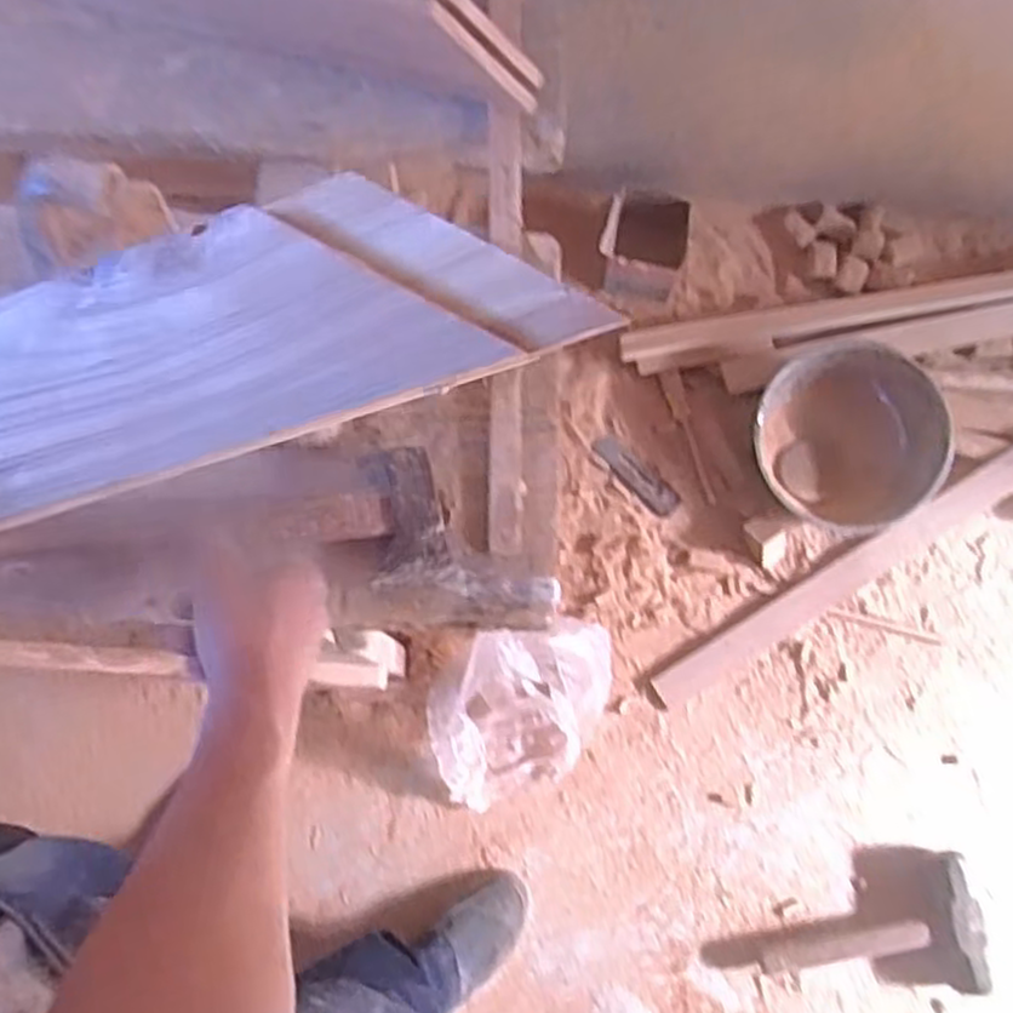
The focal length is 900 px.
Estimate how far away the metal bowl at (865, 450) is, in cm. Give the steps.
Edges: (752, 437), (953, 437)
True span: about 29.5 cm
Apparent span = 953 - 752 = 201 px
Distance from the camera = focal length * true span / apparent span = 900 * 29.5 / 201 = 132.1 cm
